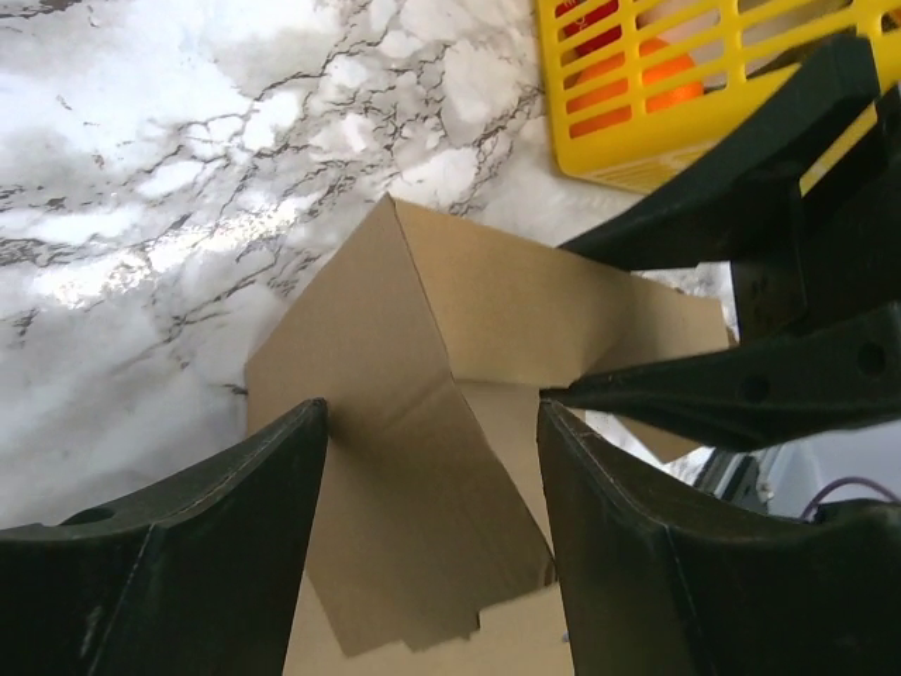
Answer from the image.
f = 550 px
tool tip to the cardboard seen at (430, 331), distance please
Give it in millimeters.
24 mm
